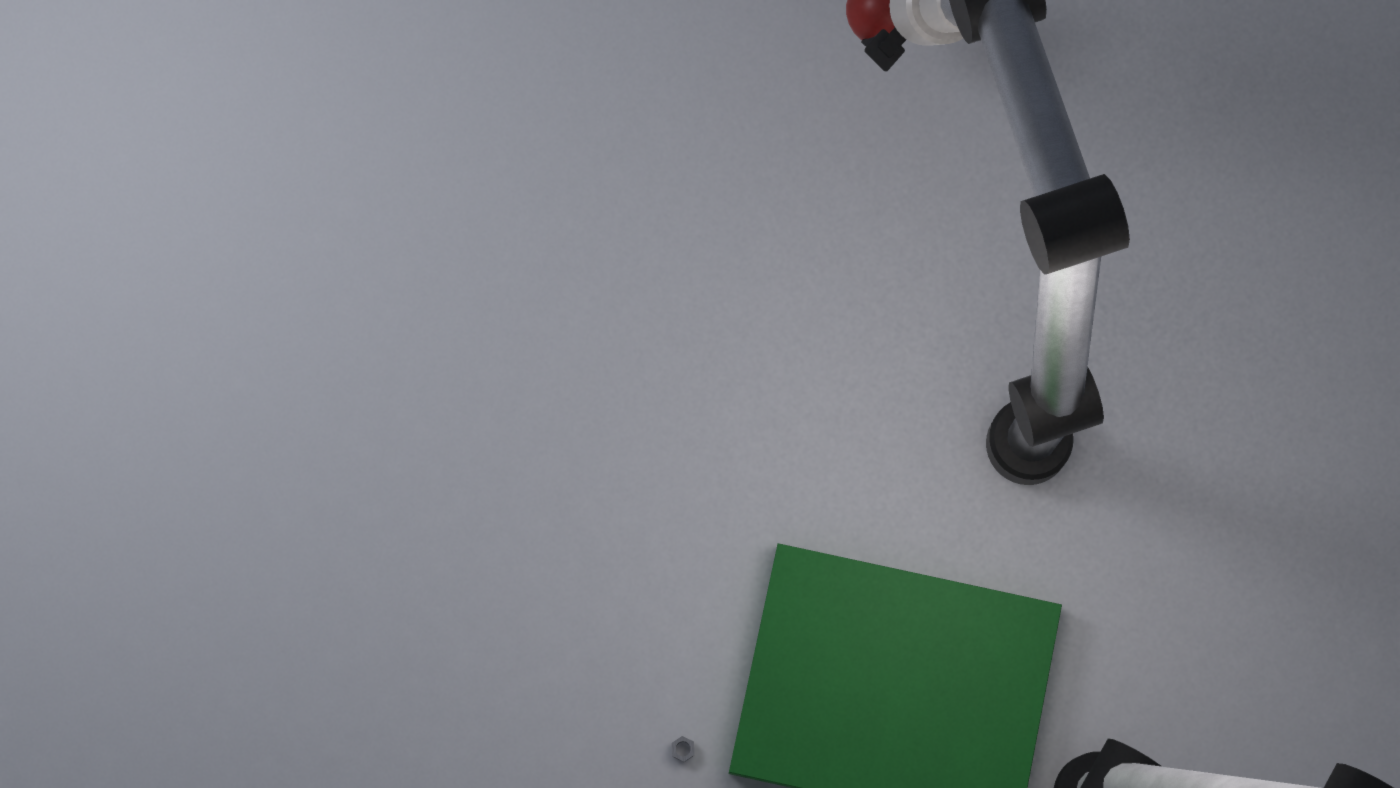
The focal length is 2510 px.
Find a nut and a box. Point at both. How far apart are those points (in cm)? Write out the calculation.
Nut: pixel (683, 757), depth ≈ 215.6 cm
Box: pixel (892, 679), depth ≈ 215.6 cm
Difference across the image ≈ 19.2 cm
Depth difference = 215.6 - 215.6 = 0.0 cm
Total distance = √(difference across the image² + depth difference²) = √(19.2² + 0.0²) = 19.2 cm
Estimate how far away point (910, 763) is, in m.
2.14
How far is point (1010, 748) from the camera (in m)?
2.14
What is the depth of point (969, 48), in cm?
229.8
